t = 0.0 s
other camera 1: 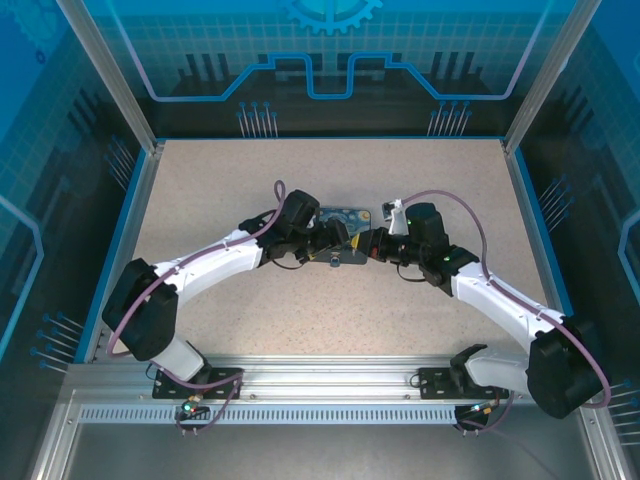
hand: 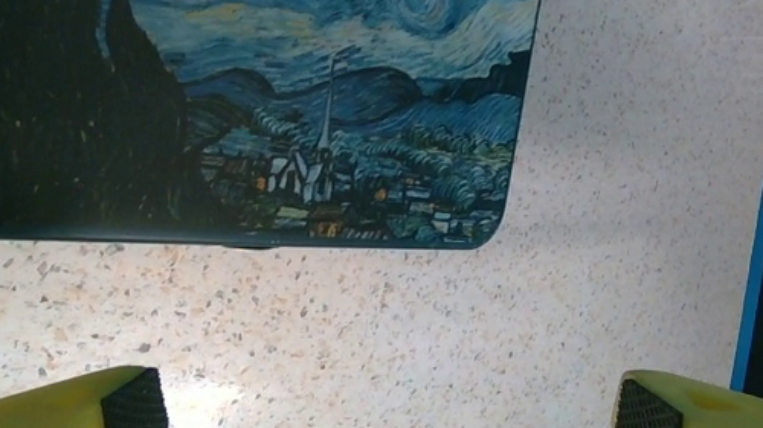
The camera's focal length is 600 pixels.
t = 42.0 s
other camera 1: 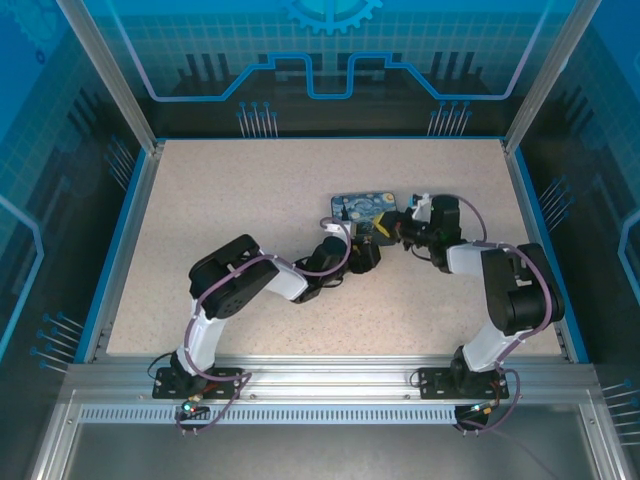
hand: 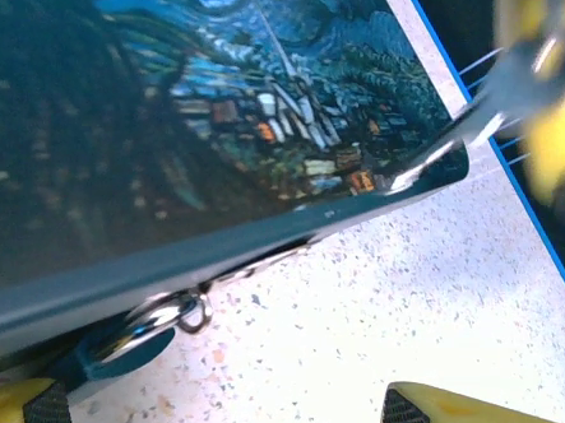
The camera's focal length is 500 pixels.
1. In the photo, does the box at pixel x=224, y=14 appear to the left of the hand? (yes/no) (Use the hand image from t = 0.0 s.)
yes
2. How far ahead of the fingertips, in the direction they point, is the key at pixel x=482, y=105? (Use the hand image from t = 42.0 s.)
5 millimeters
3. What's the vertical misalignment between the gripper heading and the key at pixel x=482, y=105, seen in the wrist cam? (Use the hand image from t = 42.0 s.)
56 millimeters up
